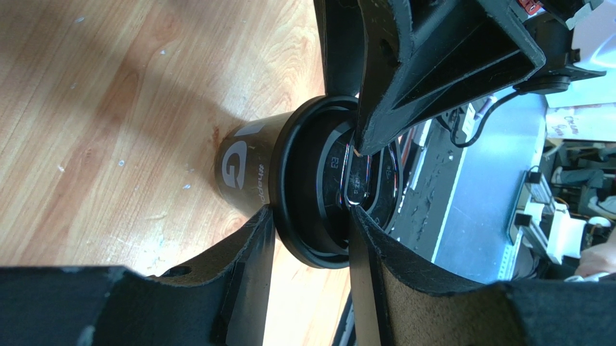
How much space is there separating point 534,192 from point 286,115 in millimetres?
838

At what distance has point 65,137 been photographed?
0.158 m

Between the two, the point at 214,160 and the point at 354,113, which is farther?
the point at 214,160

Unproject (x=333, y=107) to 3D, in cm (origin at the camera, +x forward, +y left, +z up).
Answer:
(15.3, -1.0, 3.3)

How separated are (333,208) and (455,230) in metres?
0.420

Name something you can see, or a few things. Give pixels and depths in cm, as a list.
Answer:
- cup [250,169]: 16.5 cm
- lid [318,195]: 13.3 cm

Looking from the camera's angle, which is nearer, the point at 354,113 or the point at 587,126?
the point at 354,113

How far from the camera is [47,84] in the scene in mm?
151

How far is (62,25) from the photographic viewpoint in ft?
0.500

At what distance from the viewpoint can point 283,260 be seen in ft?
0.875

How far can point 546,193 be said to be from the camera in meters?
0.806

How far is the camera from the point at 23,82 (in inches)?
5.73

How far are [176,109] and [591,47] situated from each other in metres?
0.375

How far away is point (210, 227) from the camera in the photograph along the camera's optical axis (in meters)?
0.217

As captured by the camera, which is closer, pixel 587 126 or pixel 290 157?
pixel 290 157

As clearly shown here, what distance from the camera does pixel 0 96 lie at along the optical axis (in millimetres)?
141

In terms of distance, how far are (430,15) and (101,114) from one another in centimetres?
17.0

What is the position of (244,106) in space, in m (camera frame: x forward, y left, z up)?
(0.225, 0.049, 0.050)
